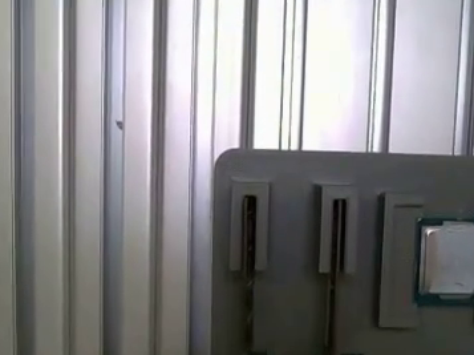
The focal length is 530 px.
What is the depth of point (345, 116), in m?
0.23
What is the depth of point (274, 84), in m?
0.23
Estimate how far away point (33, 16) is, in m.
0.23
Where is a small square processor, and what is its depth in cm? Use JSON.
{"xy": [456, 267], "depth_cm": 22.2}
